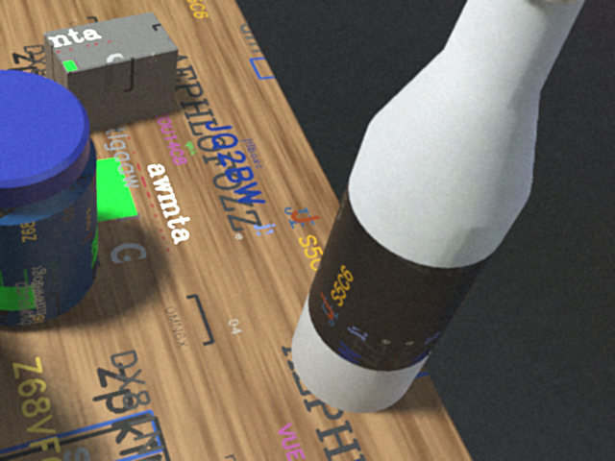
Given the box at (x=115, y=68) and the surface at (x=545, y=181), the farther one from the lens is the surface at (x=545, y=181).
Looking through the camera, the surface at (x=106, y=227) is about 40.1cm away.
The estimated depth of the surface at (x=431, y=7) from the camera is 166.0cm.
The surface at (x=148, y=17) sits 43.4cm from the camera.
